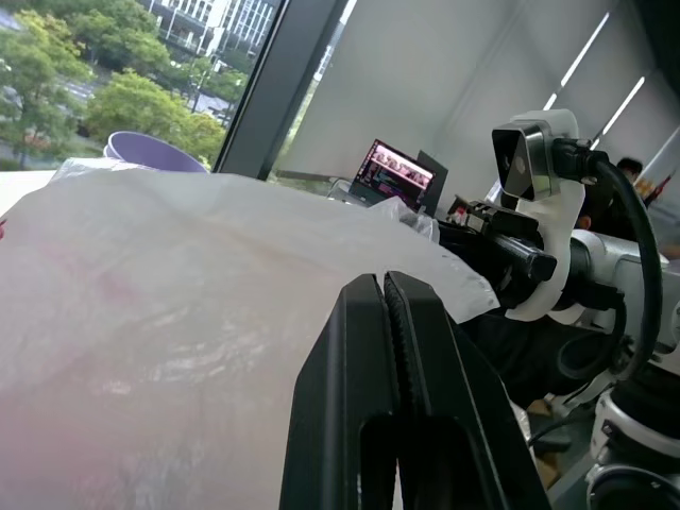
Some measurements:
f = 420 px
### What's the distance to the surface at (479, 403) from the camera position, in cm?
6.1cm

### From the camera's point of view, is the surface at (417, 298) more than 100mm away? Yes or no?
no

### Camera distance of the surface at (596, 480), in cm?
29.9cm

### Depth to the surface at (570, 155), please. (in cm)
20.0cm

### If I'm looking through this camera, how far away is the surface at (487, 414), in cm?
6.0cm

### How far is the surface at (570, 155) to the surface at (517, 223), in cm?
4.4cm

